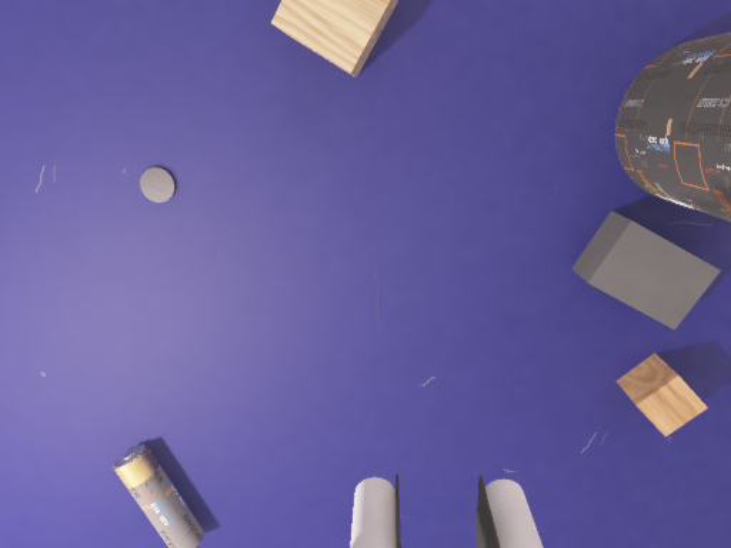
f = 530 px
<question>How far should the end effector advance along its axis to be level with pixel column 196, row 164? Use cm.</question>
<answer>15.2 centimetres</answer>
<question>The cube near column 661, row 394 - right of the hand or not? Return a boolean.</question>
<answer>True</answer>
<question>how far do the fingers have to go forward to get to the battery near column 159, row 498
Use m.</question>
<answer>0.135 metres</answer>
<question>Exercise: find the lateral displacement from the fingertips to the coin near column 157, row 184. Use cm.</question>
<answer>13.3 centimetres to the left</answer>
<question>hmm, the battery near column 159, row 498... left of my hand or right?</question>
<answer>Left</answer>
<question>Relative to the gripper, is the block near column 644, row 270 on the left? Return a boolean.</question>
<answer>False</answer>
